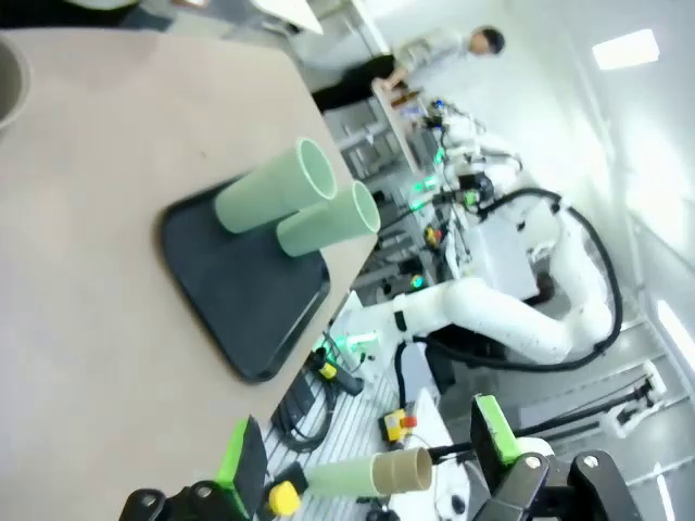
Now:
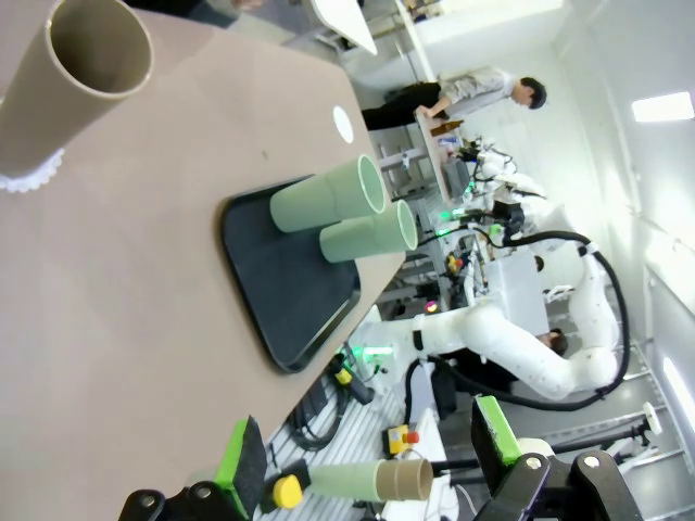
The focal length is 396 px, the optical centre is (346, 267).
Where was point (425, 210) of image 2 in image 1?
[396, 185]
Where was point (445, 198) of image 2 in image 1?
[415, 170]
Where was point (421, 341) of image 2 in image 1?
[404, 322]
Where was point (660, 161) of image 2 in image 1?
[629, 106]
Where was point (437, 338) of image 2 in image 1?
[420, 317]
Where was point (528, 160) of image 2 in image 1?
[496, 118]
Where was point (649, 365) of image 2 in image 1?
[644, 311]
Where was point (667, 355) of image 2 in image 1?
[661, 299]
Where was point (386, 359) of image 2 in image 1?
[370, 346]
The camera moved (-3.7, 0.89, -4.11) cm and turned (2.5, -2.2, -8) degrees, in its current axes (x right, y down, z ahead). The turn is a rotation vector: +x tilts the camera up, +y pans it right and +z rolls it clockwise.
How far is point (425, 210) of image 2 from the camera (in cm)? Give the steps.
In image 1: (396, 185)
Lens distortion: small
Without the rotation = (396, 185) rotated by (-2.5, 2.2, 8) degrees = (421, 211)
Shift in x = 421 − 425 = -4 px, too small to triangulate
Depth by eye ≈ 256.1 cm
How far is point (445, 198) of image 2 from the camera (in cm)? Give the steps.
In image 1: (415, 170)
Lens distortion: small
Without the rotation = (415, 170) rotated by (-2.5, 2.2, 8) degrees = (442, 199)
Shift in x = 442 − 445 = -3 px, too small to triangulate
Depth by eye ≈ 225.2 cm
